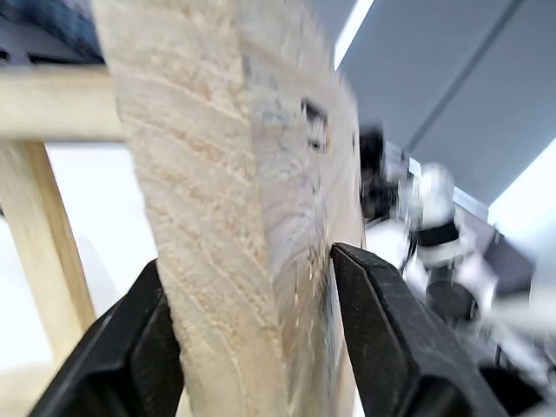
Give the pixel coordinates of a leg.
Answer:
[43, 234]

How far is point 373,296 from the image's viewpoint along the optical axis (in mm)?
64

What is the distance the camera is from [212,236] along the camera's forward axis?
0.188ft

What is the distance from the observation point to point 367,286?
0.221ft

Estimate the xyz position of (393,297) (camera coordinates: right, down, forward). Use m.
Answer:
(0.027, 0.016, 0.062)

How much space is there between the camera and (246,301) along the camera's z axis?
5.9 cm

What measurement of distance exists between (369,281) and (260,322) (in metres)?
0.030

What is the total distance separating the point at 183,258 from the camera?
60mm

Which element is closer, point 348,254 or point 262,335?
point 262,335

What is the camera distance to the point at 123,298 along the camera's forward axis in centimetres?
6.3

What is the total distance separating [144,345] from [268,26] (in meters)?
0.084

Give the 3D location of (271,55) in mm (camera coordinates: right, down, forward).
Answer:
(-2, -45, 69)

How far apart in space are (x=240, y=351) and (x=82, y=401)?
0.108 ft

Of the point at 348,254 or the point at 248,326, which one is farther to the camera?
the point at 348,254

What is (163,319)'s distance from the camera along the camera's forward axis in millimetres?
60

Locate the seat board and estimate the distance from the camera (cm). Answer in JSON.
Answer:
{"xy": [234, 226], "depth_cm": 5.6}

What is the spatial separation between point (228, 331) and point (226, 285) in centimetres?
1.1

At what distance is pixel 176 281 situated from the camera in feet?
0.200
